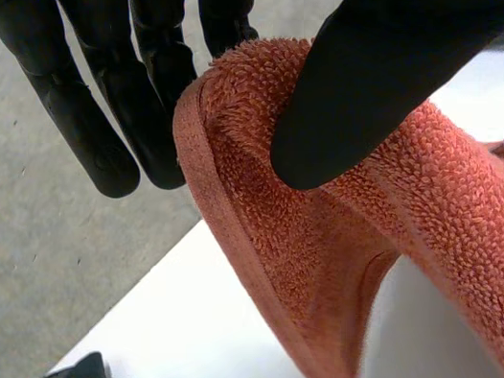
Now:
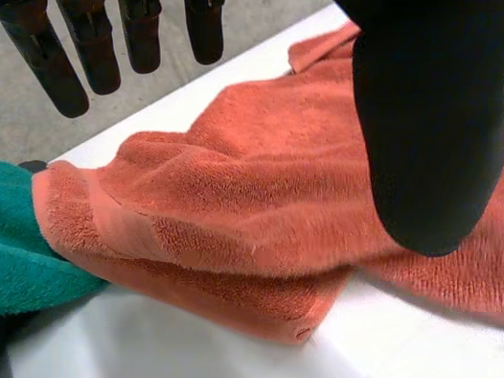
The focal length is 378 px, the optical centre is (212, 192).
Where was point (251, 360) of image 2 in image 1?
out of view
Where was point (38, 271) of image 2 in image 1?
out of view
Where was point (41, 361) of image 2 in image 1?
out of view
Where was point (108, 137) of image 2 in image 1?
[144, 293]
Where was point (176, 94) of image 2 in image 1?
[196, 232]
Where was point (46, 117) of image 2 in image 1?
[85, 287]
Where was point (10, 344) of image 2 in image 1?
out of view
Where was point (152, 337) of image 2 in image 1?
out of view
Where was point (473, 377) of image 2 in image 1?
out of view
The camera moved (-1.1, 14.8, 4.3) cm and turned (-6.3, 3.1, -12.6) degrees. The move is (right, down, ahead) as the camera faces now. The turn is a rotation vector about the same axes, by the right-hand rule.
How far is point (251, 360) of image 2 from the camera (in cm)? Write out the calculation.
Same point in image 1: out of view, so can't triangulate
Depth ≈ 18.5 cm
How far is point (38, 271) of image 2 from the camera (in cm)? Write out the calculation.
Same point in image 1: out of view, so can't triangulate
Depth ≈ 22.7 cm
